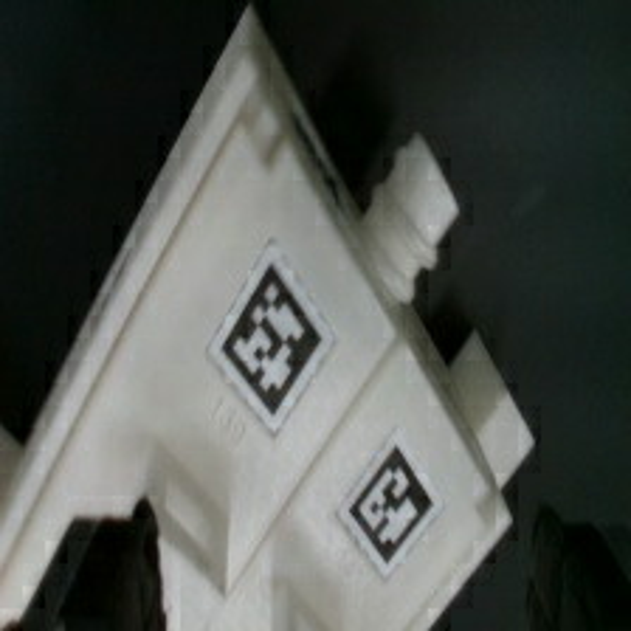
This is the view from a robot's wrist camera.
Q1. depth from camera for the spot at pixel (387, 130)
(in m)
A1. Its depth is about 0.170 metres.

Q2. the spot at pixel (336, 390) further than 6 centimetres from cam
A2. yes

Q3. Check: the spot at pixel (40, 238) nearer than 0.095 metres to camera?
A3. no

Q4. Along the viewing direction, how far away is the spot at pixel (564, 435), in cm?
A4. I'd estimate 22.1 centimetres.

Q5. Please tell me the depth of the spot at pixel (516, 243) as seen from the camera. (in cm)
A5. The depth is 19.0 centimetres.

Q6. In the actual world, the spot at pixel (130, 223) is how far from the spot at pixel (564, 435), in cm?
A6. They're about 20.6 centimetres apart.

